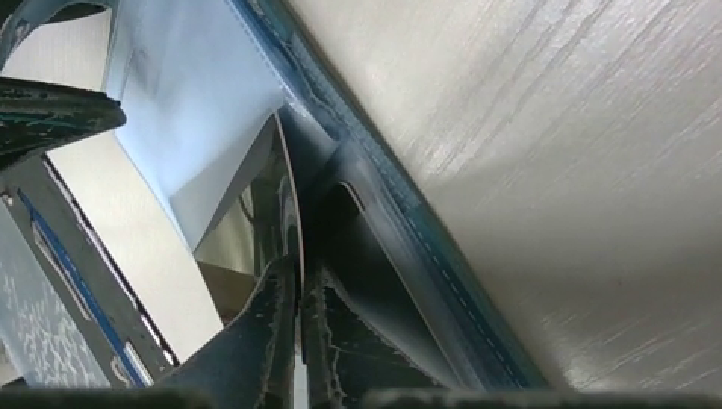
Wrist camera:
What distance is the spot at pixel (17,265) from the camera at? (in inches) 19.0in
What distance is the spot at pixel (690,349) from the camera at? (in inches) 3.9in
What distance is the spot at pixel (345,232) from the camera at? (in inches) 5.5in
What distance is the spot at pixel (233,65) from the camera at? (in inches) 5.9in
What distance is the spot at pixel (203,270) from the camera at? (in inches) 7.9in
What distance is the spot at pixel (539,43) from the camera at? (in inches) 3.9in
